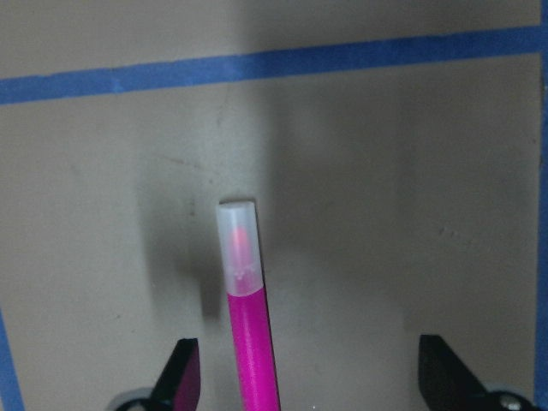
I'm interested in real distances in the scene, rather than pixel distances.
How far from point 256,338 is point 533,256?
121mm

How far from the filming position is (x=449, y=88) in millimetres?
152

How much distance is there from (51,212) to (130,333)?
61 mm

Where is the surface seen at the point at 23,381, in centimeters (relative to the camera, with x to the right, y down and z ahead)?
(-11.2, 7.7, 17.5)

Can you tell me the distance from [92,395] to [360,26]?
19.0 cm

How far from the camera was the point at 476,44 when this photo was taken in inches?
5.86

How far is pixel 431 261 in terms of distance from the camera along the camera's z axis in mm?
165

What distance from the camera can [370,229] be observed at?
6.43 inches

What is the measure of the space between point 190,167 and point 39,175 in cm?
6.1

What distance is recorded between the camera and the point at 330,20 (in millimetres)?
147

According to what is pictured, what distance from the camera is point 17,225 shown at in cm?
16.1

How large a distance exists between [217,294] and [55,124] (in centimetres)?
9.4

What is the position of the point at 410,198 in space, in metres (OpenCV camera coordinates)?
(0.054, -0.004, 0.160)

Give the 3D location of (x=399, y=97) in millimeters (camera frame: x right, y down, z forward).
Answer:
(47, -42, 153)

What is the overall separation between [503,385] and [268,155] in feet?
0.47

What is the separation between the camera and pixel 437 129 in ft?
0.51

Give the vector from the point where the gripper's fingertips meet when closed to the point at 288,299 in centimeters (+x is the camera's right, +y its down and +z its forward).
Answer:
(-0.7, -1.8, 0.9)

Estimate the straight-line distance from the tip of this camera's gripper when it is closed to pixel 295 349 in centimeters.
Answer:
1.4

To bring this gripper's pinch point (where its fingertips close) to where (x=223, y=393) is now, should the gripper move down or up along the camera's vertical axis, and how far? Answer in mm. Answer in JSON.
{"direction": "down", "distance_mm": 26}

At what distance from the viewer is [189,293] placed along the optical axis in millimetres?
170

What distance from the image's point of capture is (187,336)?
17.4cm

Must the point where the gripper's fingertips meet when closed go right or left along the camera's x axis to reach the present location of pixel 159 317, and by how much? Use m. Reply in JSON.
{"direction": "left", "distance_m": 0.063}
